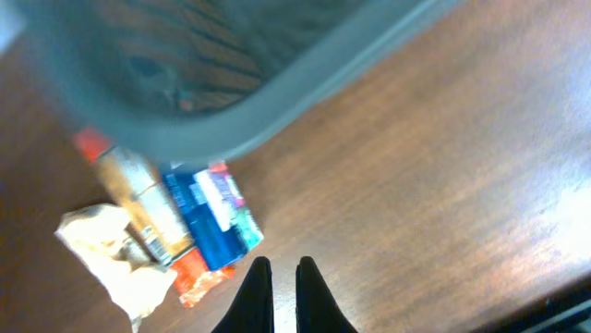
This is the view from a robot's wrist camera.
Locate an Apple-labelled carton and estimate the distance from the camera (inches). not in the image
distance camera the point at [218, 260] 13.6 inches
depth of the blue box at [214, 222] 13.4 inches
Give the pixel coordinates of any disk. no disk in view
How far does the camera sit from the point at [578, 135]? 12.4 inches
